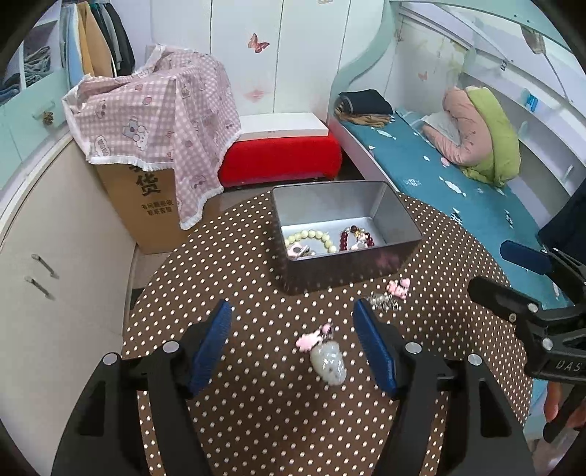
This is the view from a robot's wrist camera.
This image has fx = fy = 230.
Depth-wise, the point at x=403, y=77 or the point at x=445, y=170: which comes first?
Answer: the point at x=445, y=170
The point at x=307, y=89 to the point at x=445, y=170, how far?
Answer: 100 cm
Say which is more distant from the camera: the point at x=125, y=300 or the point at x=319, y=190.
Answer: the point at x=125, y=300
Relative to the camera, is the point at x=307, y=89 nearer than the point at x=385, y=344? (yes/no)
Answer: no
